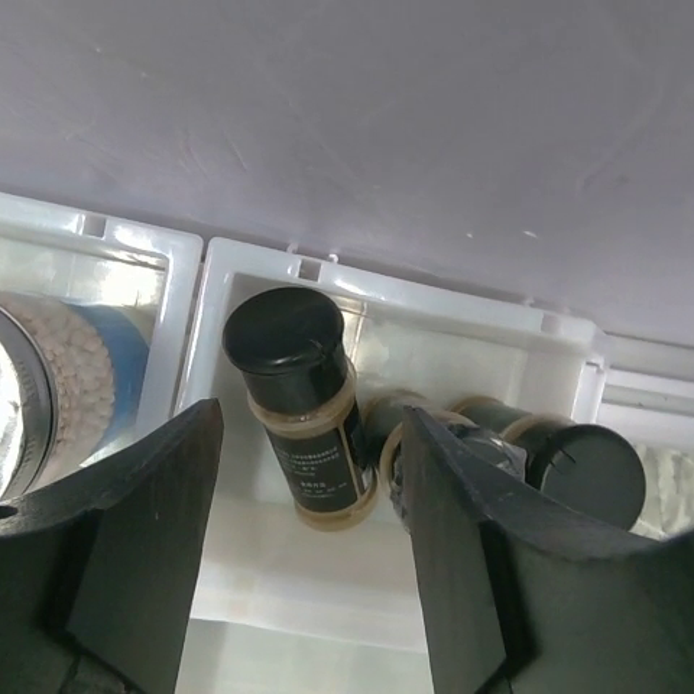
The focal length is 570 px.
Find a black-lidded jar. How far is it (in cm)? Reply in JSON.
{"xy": [282, 339], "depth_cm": 18.2}
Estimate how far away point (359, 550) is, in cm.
23.6
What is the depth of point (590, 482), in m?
0.18
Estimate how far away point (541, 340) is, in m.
0.22
